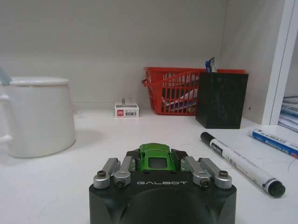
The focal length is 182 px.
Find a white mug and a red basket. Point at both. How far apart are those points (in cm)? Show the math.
White mug: pixel (38, 115), depth ≈ 21.2 cm
Red basket: pixel (177, 90), depth ≈ 42.0 cm
Gap in the image plane ≈ 20.5 cm
Depth gap = 42.0 - 21.2 = 20.8 cm
Total distance = √(gap in the image plane² + depth gap²) = √(20.5² + 20.8²) = 29.2 cm
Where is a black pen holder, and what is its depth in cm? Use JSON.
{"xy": [221, 100], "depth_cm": 34.1}
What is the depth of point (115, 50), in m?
0.533
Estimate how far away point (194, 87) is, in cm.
42.0
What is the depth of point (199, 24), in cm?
53.6
